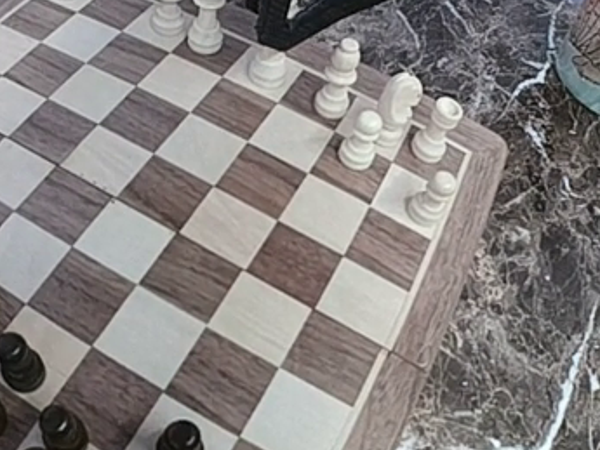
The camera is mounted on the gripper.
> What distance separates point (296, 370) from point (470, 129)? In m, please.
0.163 meters
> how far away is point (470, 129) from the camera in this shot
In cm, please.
30.1 centimeters
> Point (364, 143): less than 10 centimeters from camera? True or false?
False
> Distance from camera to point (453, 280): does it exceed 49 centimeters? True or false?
False
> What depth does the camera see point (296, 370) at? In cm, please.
21.3 centimeters
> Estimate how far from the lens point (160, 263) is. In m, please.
0.224 meters
